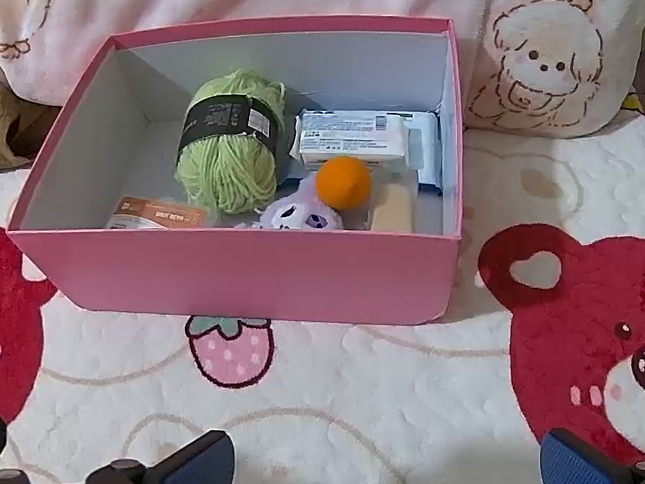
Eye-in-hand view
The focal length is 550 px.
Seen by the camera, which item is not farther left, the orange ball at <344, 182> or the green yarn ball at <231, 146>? The orange ball.
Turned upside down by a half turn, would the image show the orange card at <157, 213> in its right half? Yes.
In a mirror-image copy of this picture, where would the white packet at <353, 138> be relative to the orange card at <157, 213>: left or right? Left.
